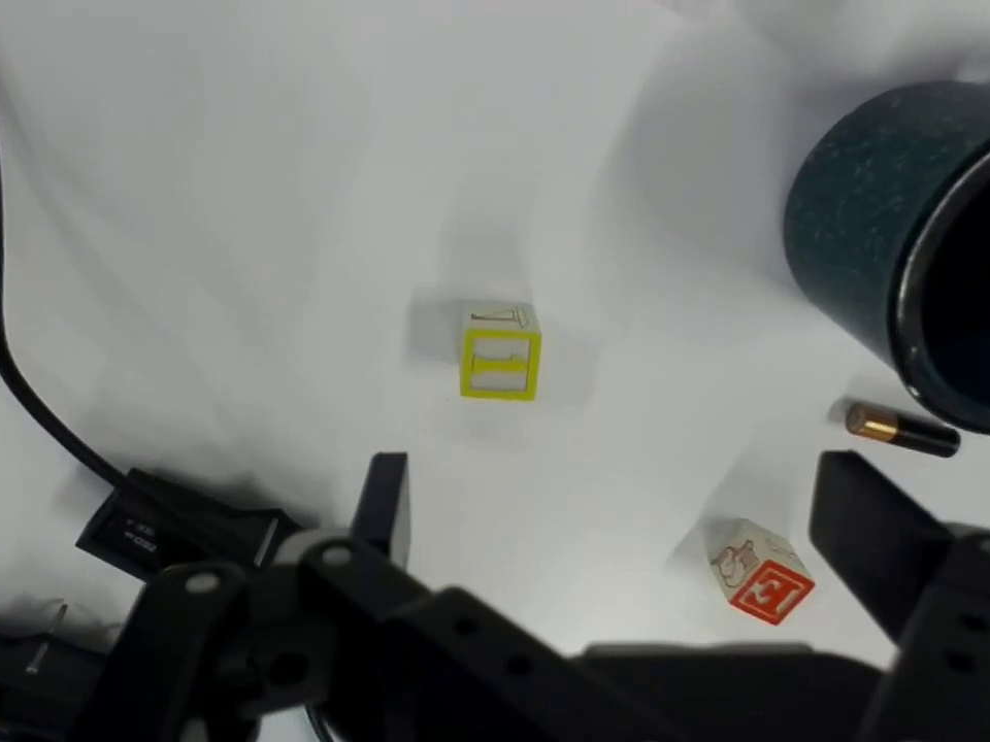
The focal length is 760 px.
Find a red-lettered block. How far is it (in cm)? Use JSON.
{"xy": [761, 574], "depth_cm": 33.9}
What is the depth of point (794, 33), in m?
0.275
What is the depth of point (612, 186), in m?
0.295
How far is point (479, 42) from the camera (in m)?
0.272
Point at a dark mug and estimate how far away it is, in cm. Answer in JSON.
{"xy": [876, 205], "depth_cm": 23.7}
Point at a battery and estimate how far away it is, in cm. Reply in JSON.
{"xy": [902, 427], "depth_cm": 32.9}
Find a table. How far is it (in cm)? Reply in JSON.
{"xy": [242, 205], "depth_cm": 29.3}
